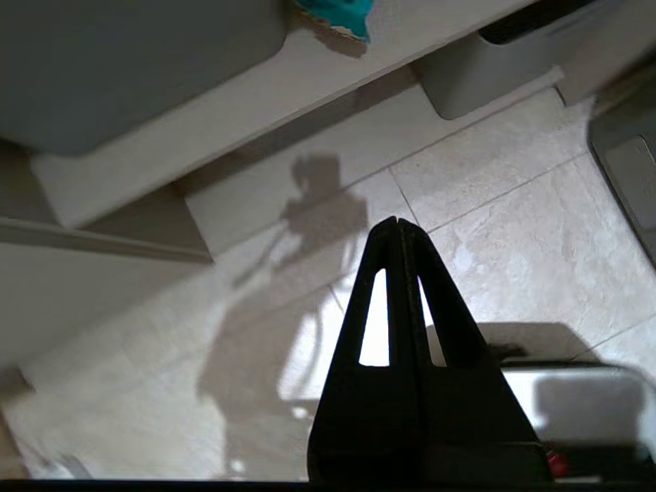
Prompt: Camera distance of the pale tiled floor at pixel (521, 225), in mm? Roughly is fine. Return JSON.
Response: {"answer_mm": 825}

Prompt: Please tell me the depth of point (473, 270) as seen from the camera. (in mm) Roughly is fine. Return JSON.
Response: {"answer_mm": 829}

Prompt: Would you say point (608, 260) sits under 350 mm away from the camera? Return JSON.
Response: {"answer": false}

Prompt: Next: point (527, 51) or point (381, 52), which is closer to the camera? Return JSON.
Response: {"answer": "point (381, 52)"}

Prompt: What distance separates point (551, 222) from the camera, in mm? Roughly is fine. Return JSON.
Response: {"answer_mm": 821}

